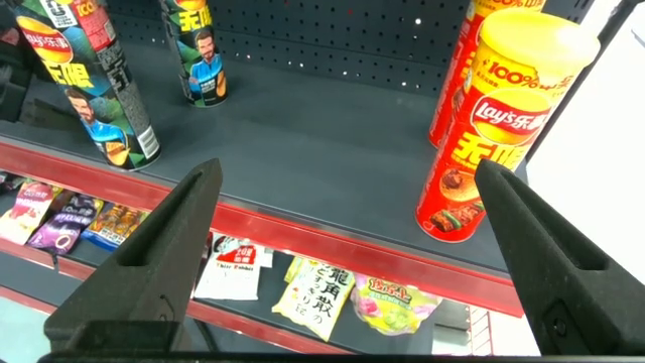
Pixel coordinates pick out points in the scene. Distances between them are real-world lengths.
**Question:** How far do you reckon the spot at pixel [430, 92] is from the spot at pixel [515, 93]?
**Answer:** About 33.3cm.

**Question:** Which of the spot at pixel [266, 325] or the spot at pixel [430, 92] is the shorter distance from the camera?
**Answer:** The spot at pixel [430, 92].

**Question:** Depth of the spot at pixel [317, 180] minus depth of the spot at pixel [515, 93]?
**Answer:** About 18.6cm.

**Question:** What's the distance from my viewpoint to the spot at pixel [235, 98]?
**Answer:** About 51.2cm.

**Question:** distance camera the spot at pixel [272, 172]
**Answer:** About 40.2cm.

